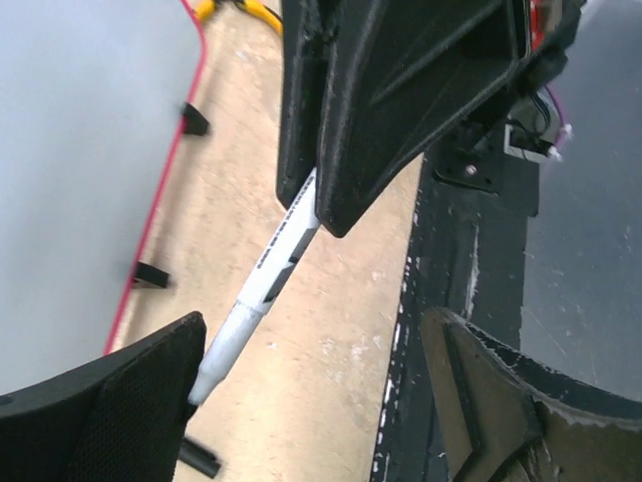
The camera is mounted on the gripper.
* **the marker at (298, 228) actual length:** 6.6cm
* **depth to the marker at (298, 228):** 12.0cm
